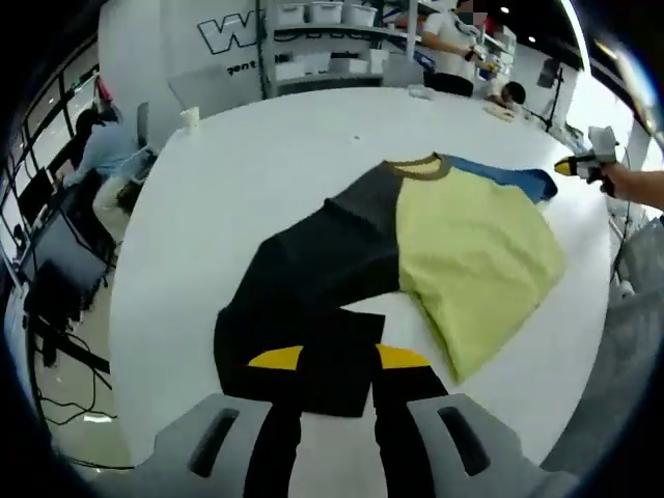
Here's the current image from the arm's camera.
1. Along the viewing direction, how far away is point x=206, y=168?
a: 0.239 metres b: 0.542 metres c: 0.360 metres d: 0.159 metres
c
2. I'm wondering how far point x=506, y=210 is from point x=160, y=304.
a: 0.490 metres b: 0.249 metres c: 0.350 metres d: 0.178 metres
a
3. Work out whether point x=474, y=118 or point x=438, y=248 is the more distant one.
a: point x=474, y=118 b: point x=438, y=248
a
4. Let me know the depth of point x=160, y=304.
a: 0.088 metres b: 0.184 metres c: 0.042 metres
b
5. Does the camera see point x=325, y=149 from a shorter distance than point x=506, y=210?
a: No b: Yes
a
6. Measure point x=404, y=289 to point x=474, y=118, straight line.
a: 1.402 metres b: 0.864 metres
b
